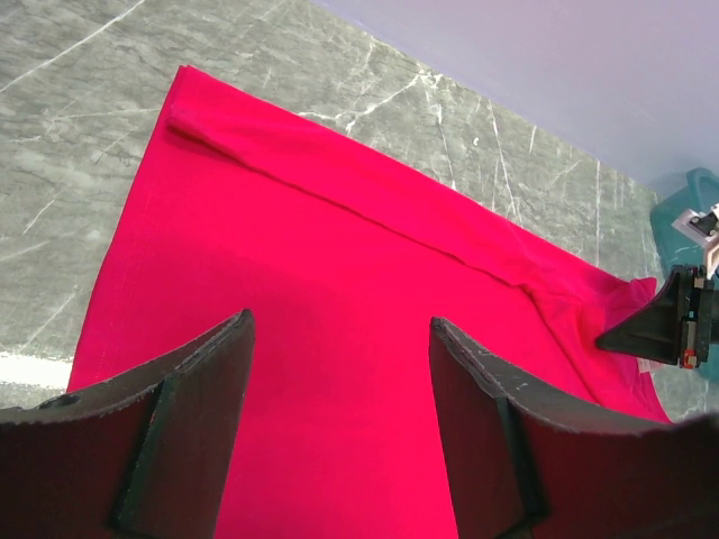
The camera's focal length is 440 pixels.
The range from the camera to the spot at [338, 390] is 14.0 in.
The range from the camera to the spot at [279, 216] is 15.0 in.
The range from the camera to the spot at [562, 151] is 26.3 in.
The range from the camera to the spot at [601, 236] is 25.3 in.
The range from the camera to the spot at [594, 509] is 2.0 in.
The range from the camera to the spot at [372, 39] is 20.9 in.
